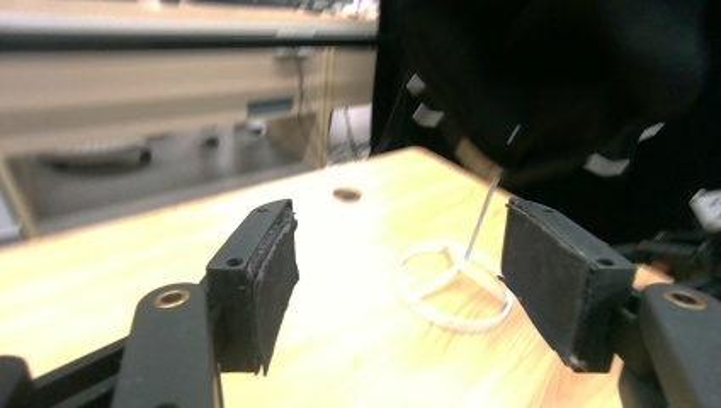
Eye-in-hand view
<question>Along the viewing direction, how far away is the spot at (636, 357)? Give it in mm.</question>
<answer>64 mm</answer>
<question>Tell me the distance between the camera and the spot at (191, 26). Give it in mm.</question>
<answer>858 mm</answer>
<question>Tell which is farther away: the spot at (29, 198) or the spot at (403, 381).</question>
<answer>the spot at (29, 198)</answer>
<question>Nearer to camera: the spot at (24, 133), or the spot at (73, 293)?</question>
<answer>the spot at (73, 293)</answer>
<question>i need the depth for the spot at (158, 22)
Give it in mm.</question>
<answer>810 mm</answer>
